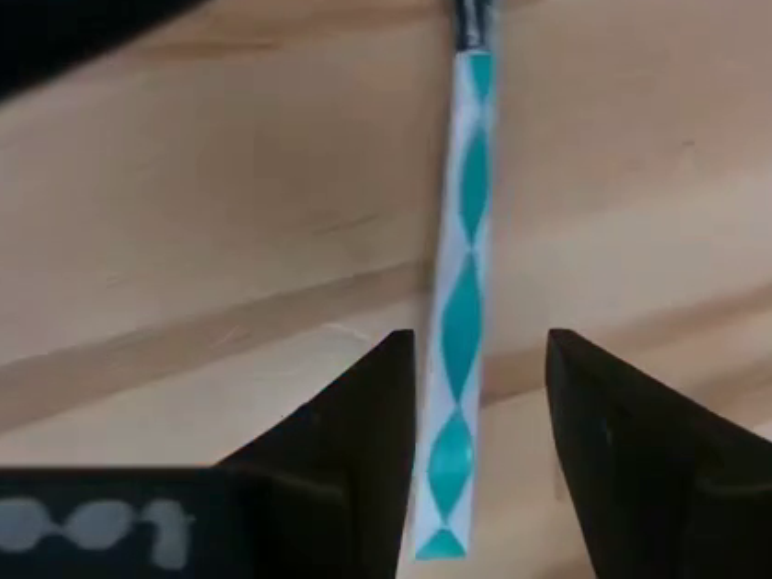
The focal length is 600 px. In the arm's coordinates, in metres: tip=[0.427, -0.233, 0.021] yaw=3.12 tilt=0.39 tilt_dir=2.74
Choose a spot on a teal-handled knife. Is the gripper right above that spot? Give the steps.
Teal-handled knife: at (443, 515)
Spot straight below the gripper: (444, 296)
Gap right in the picture ≈ -0.002 m
Gap up in the picture ≈ -0.066 m
Picture right, in the arm's axes = (cos(yaw), sin(yaw)) = (cos(3.12), sin(3.12)) = (-1.000, 0.022)
Picture up, in the arm's axes = (-sin(yaw), cos(yaw)) = (-0.022, -1.000)
Move = gap right · picture right + gap up · picture up = -0.002 · (-1.000, 0.022) + (-0.066) · (-0.022, -1.000) = (0.003, 0.066) m
New position = tip + move = (0.427, -0.233) + (0.003, 0.066) = (0.430, -0.167) m
Distance to move = √(0.003² + 0.066²) = 0.066 m
Lined up (within 0.02 m)? 0.066 ≥ 0.02, so no
